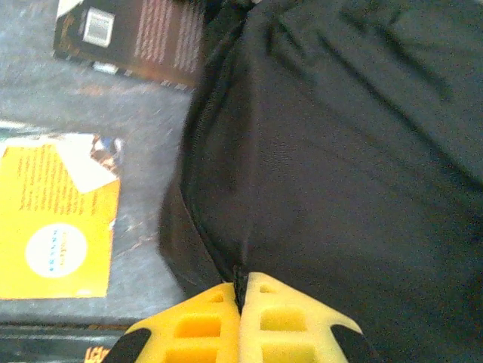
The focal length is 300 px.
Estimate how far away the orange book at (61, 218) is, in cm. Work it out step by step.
True span ≈ 15.7 cm
Endpoints: (61, 134), (61, 297)
Span in pixels = 297 − 134 = 163 px
Depth = focal length × true span / span in pixels = 300 × 15.7 / 163 = 28.9 cm
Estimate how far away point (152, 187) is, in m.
0.324
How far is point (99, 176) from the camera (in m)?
0.293
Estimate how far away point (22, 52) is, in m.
0.284
